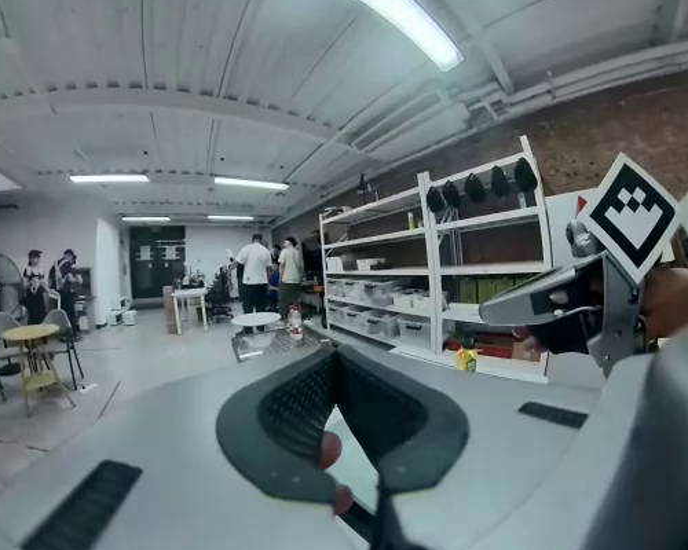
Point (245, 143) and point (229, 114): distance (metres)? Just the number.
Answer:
0.94
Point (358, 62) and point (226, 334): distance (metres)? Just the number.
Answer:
4.28
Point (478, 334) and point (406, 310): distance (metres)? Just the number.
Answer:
0.81
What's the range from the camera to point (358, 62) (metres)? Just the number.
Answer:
1.28
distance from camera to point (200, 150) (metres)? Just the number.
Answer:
2.34
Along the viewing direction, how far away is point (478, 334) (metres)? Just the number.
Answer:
1.98
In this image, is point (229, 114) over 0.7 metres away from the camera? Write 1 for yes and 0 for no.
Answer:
1
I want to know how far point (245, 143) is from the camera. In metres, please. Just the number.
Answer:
2.40
